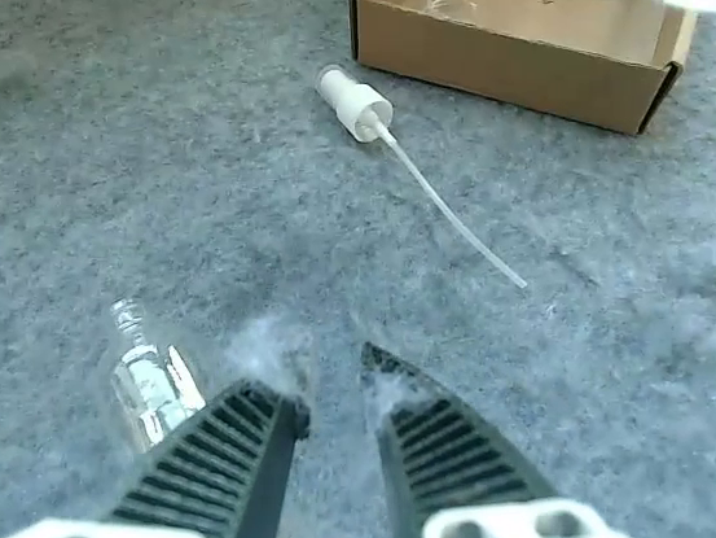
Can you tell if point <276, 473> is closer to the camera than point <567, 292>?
Yes.
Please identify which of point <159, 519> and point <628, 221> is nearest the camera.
Point <159, 519>.
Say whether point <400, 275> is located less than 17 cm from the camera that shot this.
No.
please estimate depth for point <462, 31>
Approx. 27.5 cm.
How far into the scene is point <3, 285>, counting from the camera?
Approx. 25.5 cm.
